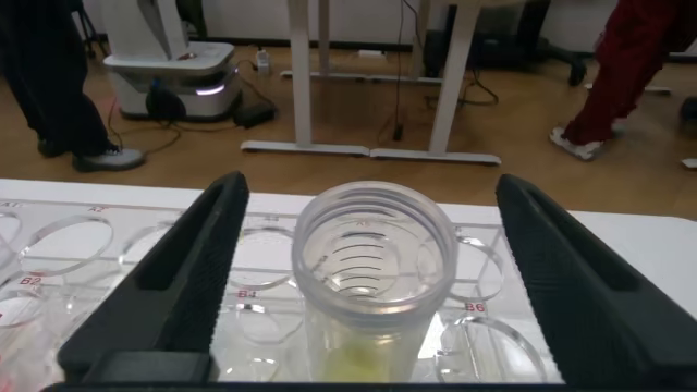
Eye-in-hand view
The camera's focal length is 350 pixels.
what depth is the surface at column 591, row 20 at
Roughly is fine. 108 inches.
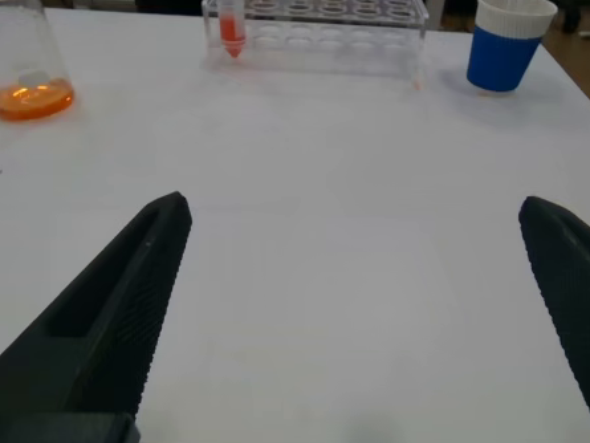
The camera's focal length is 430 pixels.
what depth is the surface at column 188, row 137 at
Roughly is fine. 16 inches.
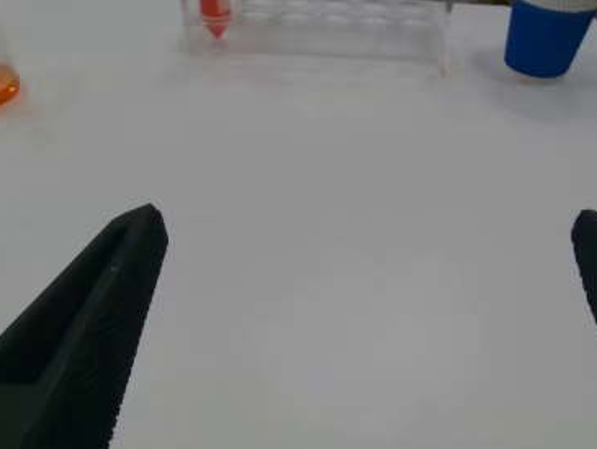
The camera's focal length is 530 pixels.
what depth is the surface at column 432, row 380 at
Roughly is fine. 10 inches.
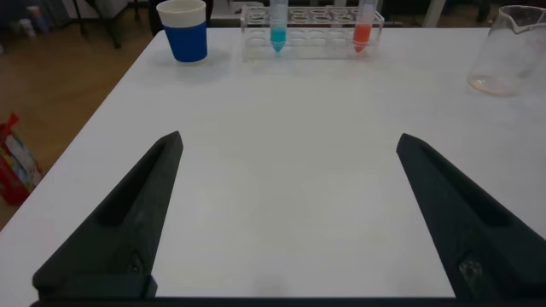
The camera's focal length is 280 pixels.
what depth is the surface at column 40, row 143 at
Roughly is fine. 56 inches.
